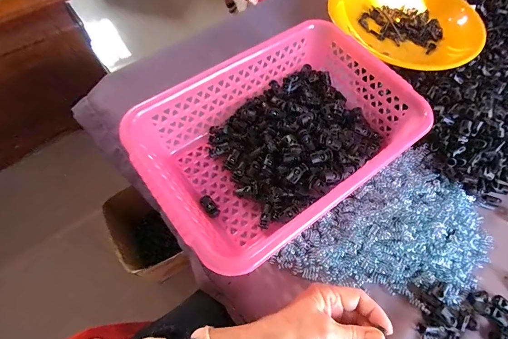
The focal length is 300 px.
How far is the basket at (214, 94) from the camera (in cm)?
35.9
